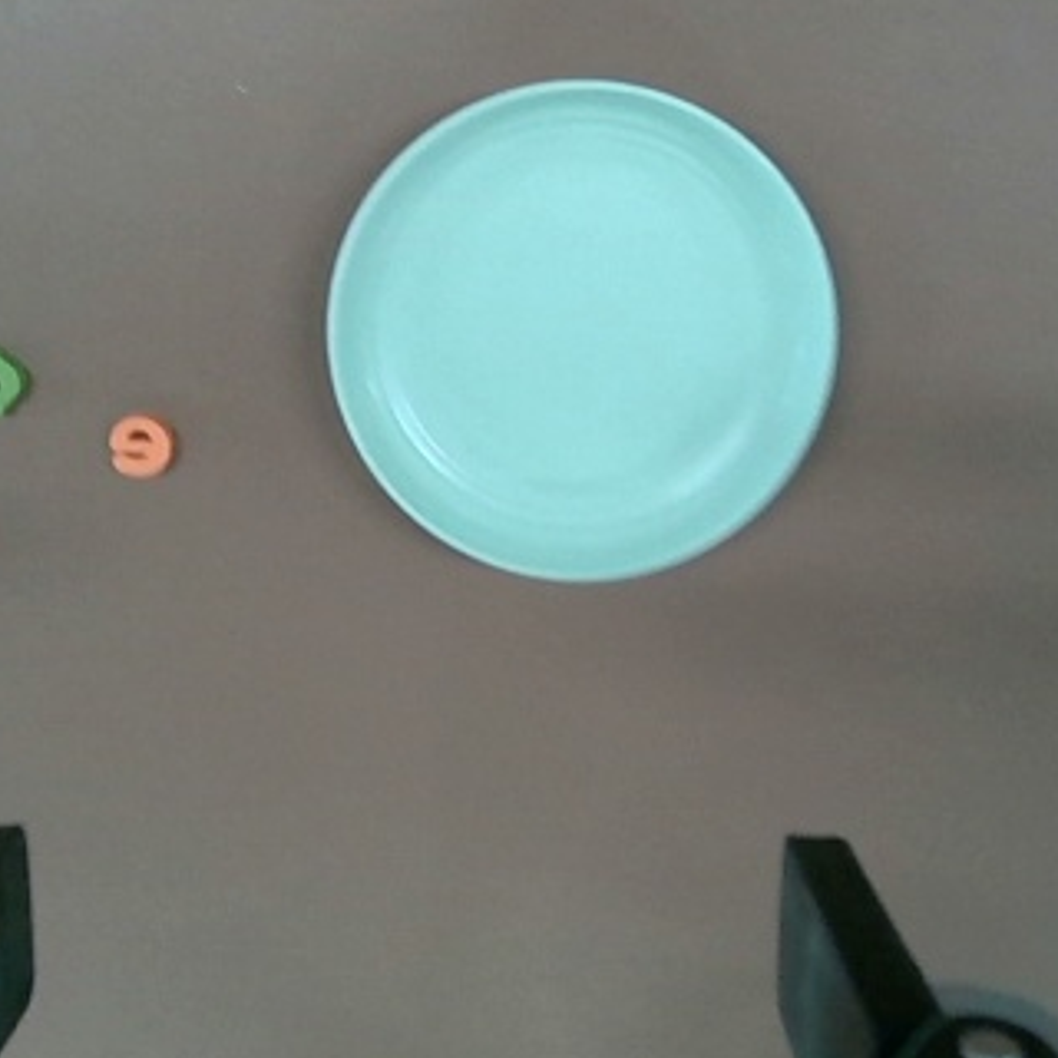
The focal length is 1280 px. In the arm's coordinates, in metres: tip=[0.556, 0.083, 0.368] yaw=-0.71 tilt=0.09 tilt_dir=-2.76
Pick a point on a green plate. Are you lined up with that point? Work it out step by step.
Green plate: at (586, 328)
Spot straight below the gripper: (502, 368)
Offset right in the picture ≈ 0.034 m
Offset up in the picture ≈ 0.016 m
Picture right, in the arm's axes = (cos(yaw), sin(yaw)) = (cos(-0.71), sin(-0.71)) = (0.758, -0.652)
Picture up, in the arm's axes = (-sin(yaw), cos(yaw)) = (0.652, 0.758)
Move = offset right × picture right + offset up × picture up = 0.034 × (0.758, -0.652) + 0.016 × (0.652, 0.758) = (0.036, -0.010) m
Target = tip + move = (0.556, 0.083) + (0.036, -0.010) = (0.592, 0.073) m
Distance to move = √(0.036² + (-0.010)²) = 0.037 m
Lined up (within 0.02 m)? 0.037 ≥ 0.02, so no
